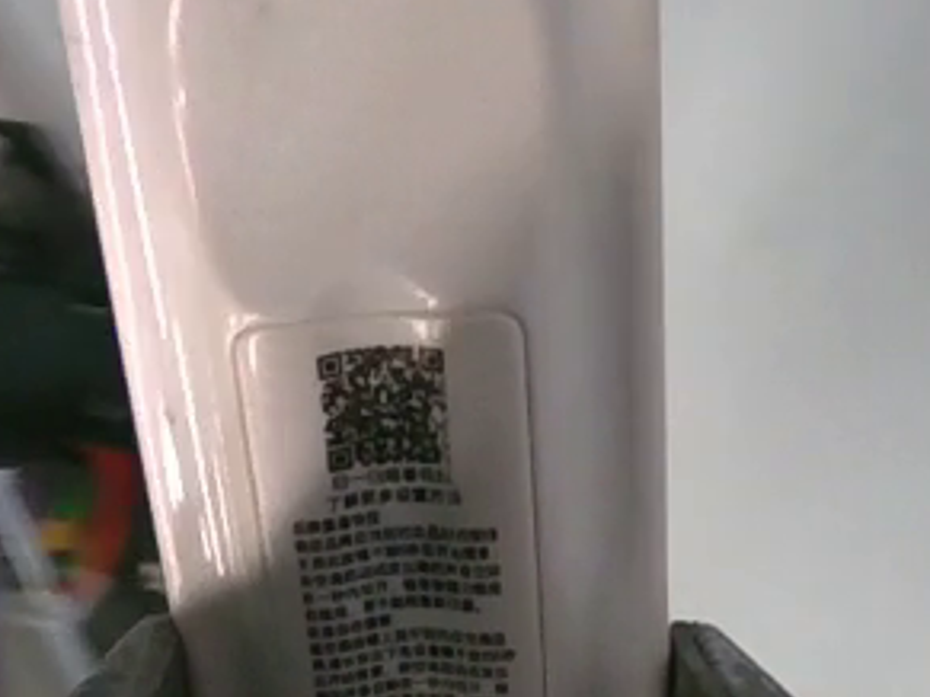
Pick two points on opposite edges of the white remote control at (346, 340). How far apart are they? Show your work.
Real span ≈ 4.5 cm
Opposite edges: (123, 345), (660, 335)
Span in the image = sqrt((660 - 123)^2 + (345 - 335)^2) = 537 px
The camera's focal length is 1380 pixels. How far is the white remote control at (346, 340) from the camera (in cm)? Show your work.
Distance from the camera = focal length * real span / span in the image = 1380 * 4.5 / 537 = 11.6 cm
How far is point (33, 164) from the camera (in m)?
0.47
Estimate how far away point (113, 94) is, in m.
0.11
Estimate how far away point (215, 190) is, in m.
0.11
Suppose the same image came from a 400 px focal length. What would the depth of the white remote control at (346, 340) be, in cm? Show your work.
Distance from the camera = focal length * real span / span in the image = 400 * 4.5 / 537 = 3.4 cm
